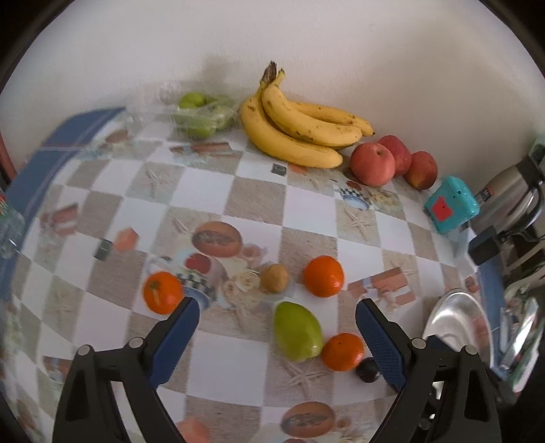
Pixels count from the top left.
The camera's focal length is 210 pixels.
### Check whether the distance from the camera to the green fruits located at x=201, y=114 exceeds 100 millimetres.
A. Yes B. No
A

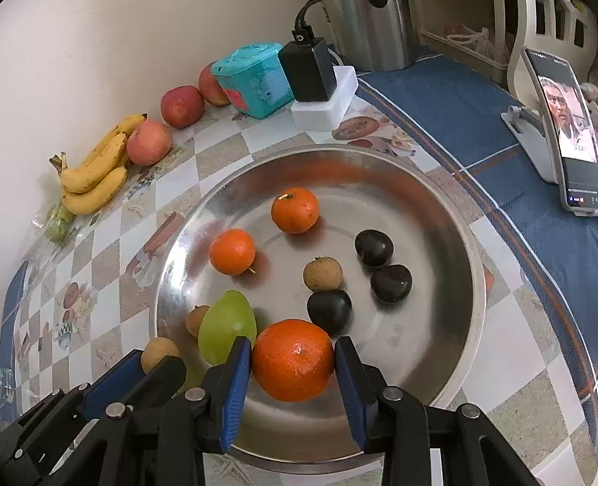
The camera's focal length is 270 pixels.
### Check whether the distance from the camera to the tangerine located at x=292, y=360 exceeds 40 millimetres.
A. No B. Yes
B

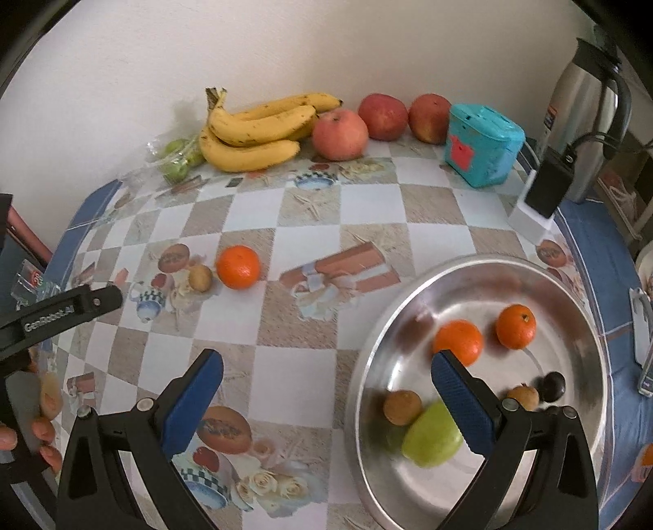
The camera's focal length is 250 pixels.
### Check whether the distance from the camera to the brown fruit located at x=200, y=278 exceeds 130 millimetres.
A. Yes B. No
A

